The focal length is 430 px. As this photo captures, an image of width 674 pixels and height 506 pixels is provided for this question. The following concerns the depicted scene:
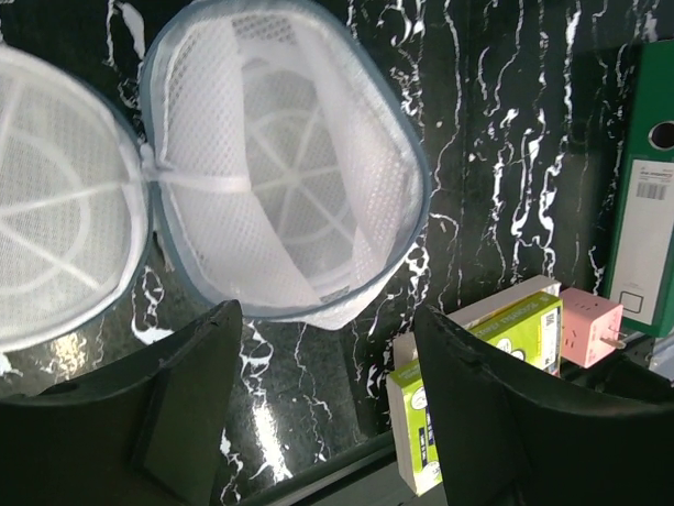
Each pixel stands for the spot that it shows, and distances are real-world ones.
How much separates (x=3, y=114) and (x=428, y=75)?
0.900 ft

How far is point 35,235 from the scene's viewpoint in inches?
8.97

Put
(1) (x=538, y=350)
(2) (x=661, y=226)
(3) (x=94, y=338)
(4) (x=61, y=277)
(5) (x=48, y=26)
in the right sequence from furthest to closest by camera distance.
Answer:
(2) (x=661, y=226)
(1) (x=538, y=350)
(3) (x=94, y=338)
(4) (x=61, y=277)
(5) (x=48, y=26)

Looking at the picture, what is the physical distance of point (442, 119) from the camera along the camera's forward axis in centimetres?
34.9

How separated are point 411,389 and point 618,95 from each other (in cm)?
37.7

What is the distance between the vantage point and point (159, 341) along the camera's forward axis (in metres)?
0.102

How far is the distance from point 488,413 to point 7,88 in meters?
0.257

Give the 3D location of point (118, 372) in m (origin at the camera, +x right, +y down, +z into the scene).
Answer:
(-0.043, 0.023, 0.083)

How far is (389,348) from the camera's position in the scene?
1.298 feet

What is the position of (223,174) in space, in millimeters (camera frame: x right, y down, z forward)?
(-62, -43, 236)

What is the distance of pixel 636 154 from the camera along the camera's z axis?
45.7 cm

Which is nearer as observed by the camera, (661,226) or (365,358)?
(365,358)

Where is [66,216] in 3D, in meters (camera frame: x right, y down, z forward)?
(-0.148, -0.020, 0.232)

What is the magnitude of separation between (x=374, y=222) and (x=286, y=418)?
0.210 metres

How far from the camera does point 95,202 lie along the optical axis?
0.237 meters

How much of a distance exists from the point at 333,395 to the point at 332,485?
0.105m

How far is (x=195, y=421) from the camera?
0.321 ft

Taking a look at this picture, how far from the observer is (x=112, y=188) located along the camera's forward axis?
24.0cm

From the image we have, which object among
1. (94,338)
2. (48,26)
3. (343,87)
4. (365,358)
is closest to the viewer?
(343,87)

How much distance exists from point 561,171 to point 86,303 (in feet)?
1.437

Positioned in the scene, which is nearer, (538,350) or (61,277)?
(61,277)

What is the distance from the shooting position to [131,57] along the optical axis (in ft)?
0.777

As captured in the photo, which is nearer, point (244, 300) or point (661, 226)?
point (244, 300)
